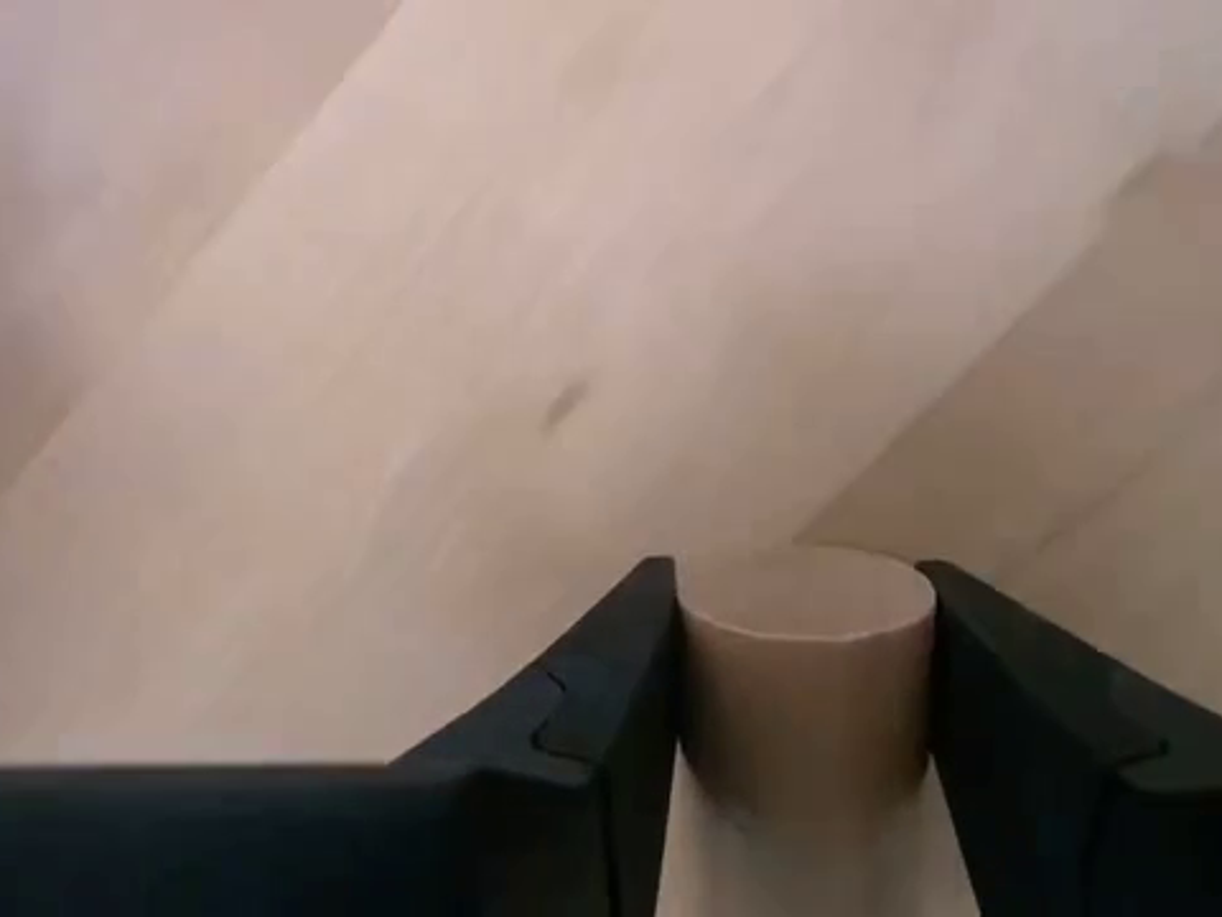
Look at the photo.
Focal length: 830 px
> how far away is the tan cylinder block at column 805, row 671 from the camera in this shot
Reply in plain English.
I'd say 8.3 cm.
> To grasp the tan cylinder block at column 805, row 671, what opening width is needed? Reply in plain English.
Probably around 2.5 cm.
